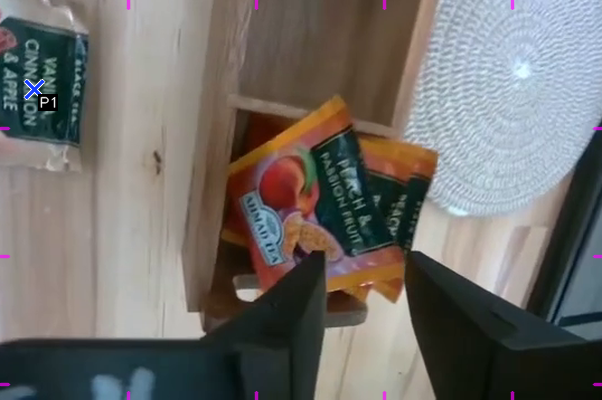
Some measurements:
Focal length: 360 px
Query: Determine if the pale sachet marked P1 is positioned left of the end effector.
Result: yes
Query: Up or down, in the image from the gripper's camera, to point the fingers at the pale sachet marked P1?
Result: up
